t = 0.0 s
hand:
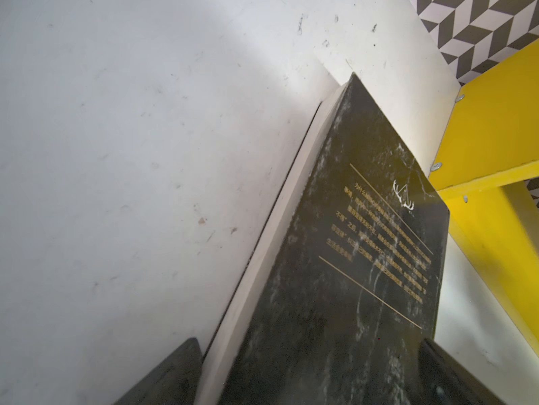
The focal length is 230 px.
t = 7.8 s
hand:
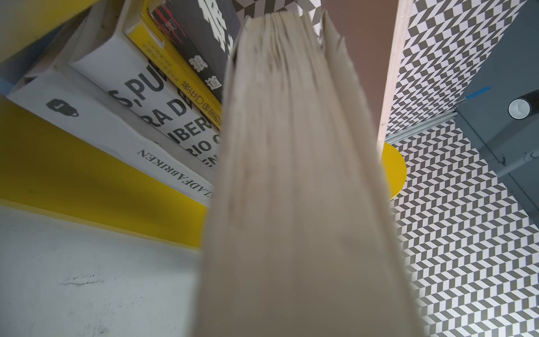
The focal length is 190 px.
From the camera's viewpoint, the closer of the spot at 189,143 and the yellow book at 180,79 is the yellow book at 180,79.
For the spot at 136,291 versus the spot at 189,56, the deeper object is the spot at 136,291.
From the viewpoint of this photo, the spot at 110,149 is 6.2 inches away.
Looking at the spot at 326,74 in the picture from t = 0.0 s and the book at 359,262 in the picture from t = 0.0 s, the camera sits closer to the book at 359,262 in the picture from t = 0.0 s.
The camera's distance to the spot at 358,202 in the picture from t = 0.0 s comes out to 4.9 inches.
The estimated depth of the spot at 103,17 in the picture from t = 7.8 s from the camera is 4.8 inches.
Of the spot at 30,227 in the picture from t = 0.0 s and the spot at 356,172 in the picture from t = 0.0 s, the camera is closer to the spot at 30,227 in the picture from t = 0.0 s.
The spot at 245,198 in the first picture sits 4.9 inches from the camera.
